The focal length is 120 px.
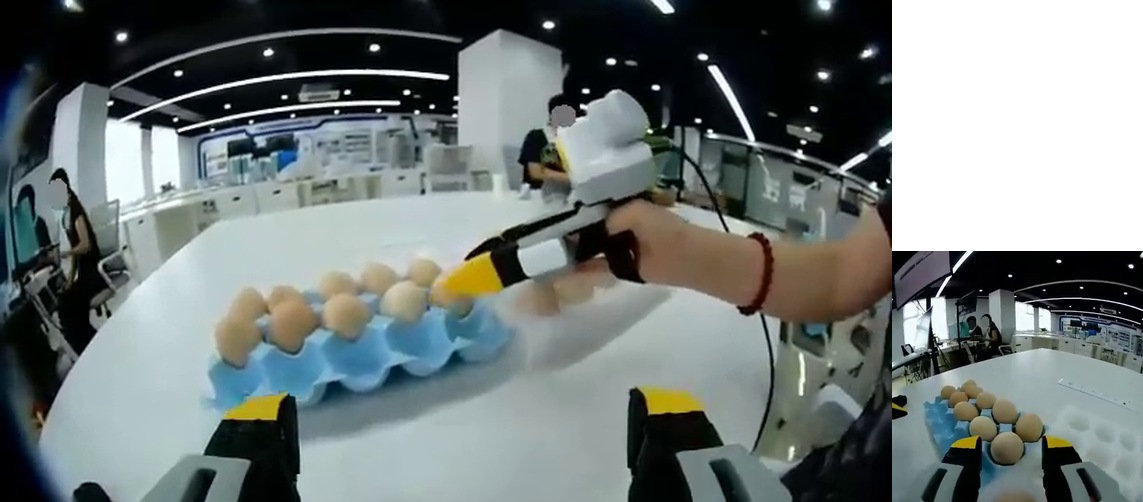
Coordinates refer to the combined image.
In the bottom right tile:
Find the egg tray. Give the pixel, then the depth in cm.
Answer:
(942, 422), 17.1 cm

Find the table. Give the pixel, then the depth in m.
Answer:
(1065,369), 0.528 m

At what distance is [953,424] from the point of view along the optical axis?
0.17 m

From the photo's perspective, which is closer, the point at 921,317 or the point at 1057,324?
the point at 921,317

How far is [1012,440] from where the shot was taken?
12.2cm

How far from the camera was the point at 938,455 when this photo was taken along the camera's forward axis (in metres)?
0.13

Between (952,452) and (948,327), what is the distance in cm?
481.0

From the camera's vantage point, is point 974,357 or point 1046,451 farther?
point 974,357

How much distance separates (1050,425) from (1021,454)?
0.227ft

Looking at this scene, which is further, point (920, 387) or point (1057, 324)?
point (1057, 324)

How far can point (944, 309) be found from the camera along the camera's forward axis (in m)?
3.34

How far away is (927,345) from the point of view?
0.46 metres

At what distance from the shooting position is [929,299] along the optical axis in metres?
0.47

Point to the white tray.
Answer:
[1111,439]

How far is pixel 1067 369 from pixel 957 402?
0.48 metres

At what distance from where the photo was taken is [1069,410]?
199mm

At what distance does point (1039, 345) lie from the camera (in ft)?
10.85

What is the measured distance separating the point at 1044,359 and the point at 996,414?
21.53 inches

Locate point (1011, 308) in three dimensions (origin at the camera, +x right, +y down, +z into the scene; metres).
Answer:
(-0.205, -2.717, 4.191)

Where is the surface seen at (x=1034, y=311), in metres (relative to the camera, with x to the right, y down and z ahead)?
(0.958, -3.546, 5.675)
